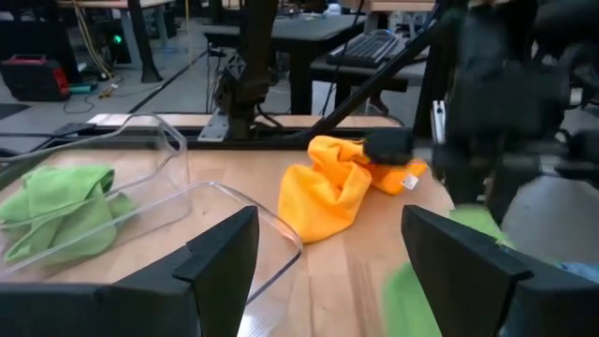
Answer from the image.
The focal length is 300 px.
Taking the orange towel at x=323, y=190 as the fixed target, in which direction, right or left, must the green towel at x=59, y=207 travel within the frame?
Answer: right
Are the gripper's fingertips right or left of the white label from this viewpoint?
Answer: left
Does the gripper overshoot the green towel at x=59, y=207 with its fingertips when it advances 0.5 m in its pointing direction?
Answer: yes
